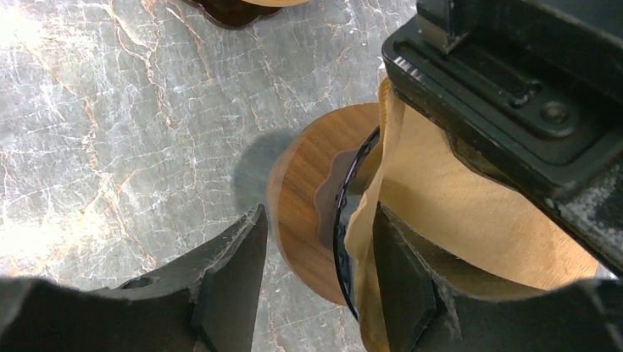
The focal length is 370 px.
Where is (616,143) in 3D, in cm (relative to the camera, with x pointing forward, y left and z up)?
(6.1, -5.3, 0.6)

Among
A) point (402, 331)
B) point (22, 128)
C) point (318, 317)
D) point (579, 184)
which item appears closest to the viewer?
point (579, 184)

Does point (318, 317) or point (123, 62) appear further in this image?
point (318, 317)

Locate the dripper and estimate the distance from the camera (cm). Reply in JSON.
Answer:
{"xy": [304, 191], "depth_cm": 16.2}

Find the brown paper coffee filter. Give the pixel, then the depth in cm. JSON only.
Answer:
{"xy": [483, 209], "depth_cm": 15.5}

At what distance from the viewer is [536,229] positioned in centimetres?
14.7

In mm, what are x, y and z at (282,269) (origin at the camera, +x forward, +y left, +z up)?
(312, 24, -79)

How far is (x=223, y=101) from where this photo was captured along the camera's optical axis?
0.286 m

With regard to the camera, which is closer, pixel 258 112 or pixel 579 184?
pixel 579 184

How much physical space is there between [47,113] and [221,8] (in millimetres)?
139

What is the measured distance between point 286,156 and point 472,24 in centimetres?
10.9

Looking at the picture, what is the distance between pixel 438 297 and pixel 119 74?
265 mm

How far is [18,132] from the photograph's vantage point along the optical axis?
0.782ft

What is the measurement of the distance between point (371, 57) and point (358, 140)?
0.191 m

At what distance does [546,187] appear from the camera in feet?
0.211

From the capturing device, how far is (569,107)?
6.5cm

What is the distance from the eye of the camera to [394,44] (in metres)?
0.084

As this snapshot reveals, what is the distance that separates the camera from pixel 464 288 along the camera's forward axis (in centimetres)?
6.8

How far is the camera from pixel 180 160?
276 mm
